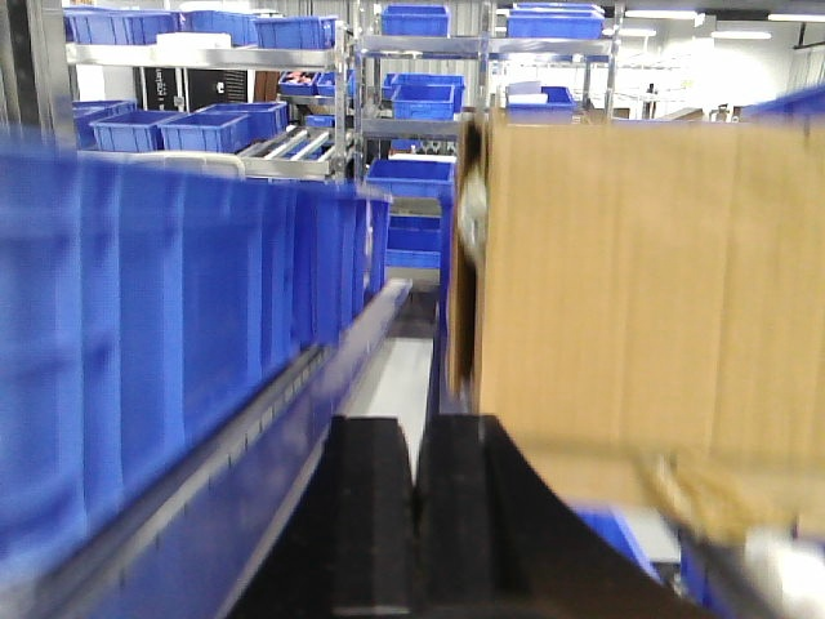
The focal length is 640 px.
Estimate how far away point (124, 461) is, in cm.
29.2
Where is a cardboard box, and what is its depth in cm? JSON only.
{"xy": [640, 316], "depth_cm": 28.8}
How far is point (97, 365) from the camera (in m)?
0.27
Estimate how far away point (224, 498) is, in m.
0.28
